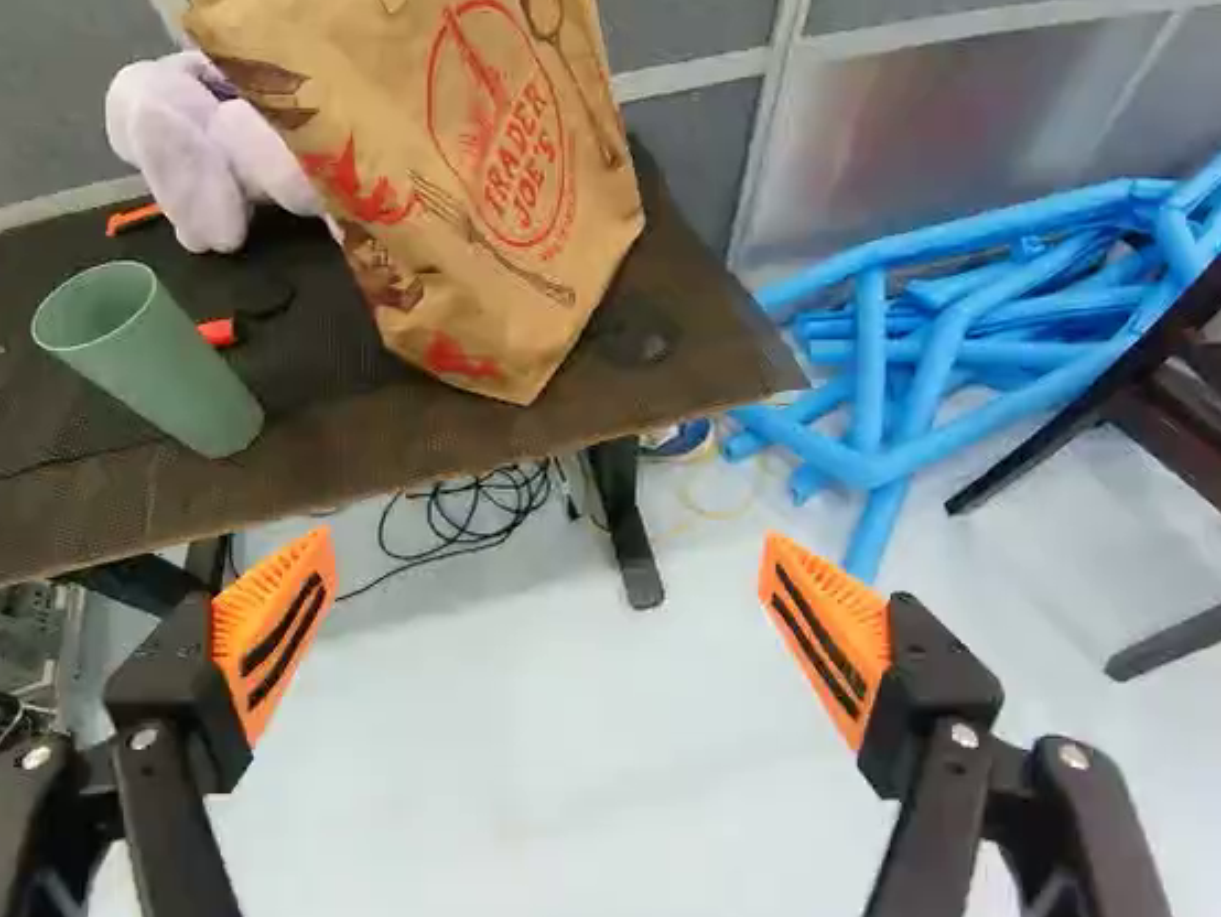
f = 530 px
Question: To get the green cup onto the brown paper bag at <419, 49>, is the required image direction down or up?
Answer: up

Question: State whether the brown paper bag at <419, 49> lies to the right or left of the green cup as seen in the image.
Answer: right

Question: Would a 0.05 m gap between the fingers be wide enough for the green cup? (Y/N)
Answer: N.

